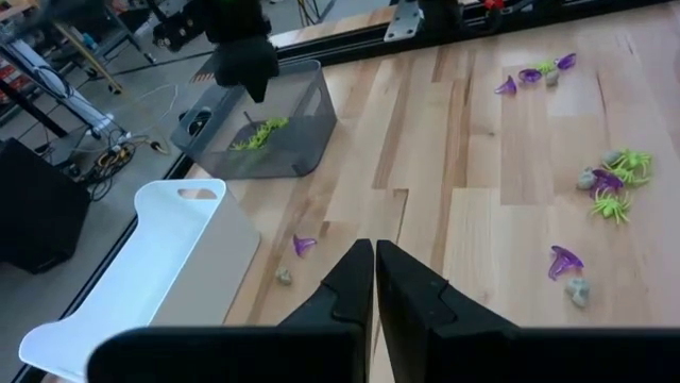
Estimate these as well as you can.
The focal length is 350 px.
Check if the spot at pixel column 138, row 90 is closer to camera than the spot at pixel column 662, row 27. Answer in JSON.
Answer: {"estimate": false}
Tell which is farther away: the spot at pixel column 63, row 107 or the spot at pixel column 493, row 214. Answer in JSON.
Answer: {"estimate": "spot at pixel column 63, row 107"}
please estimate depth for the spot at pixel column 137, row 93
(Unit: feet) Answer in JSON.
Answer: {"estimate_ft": 11.4}
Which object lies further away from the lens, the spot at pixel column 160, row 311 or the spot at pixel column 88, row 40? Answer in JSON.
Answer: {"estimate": "spot at pixel column 88, row 40"}
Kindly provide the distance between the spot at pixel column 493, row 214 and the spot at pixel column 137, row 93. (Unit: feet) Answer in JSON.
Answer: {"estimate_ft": 13.2}
